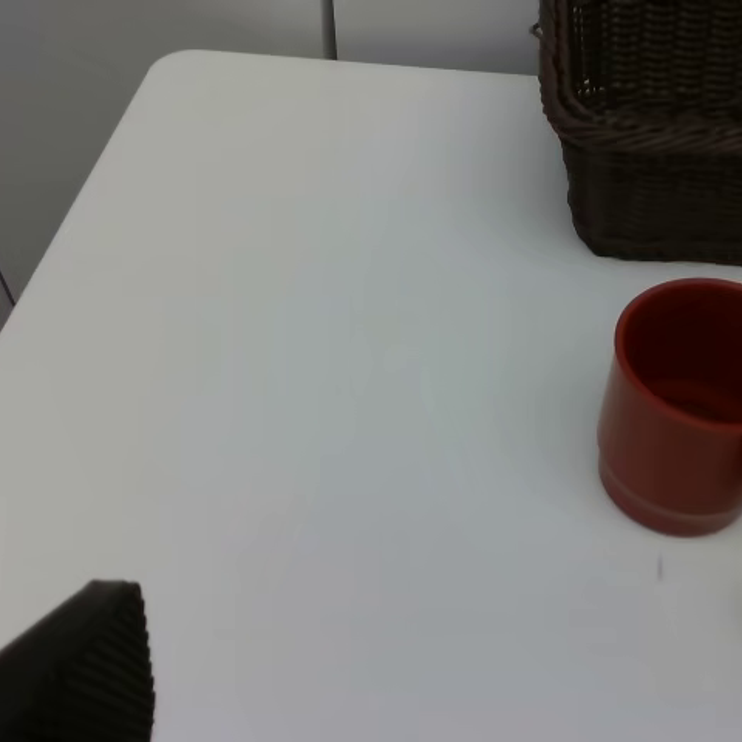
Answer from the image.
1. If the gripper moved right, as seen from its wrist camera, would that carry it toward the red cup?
yes
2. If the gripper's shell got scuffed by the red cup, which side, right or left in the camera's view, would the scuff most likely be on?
right
